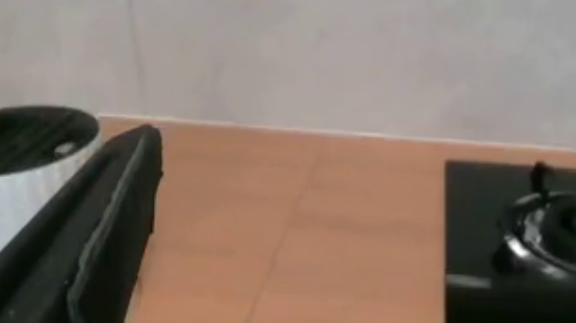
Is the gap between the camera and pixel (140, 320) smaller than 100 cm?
yes
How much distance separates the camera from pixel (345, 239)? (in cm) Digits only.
71
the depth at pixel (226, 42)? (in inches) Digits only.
39
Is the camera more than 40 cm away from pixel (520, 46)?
yes
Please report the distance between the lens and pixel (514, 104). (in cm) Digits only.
92
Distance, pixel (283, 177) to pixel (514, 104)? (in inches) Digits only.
15
